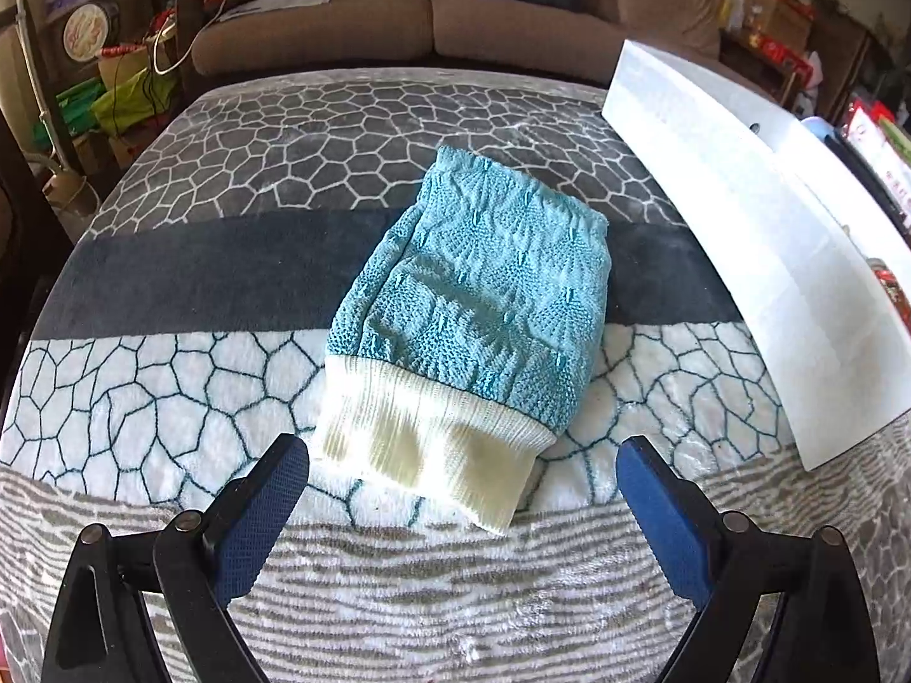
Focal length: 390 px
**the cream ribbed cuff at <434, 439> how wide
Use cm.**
4.3

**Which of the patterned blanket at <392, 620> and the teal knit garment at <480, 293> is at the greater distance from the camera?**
teal knit garment

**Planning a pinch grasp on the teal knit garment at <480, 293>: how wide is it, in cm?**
12.2

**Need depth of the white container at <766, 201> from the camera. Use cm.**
18.1

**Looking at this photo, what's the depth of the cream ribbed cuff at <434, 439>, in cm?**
14.3

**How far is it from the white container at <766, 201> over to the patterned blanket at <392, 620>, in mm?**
294

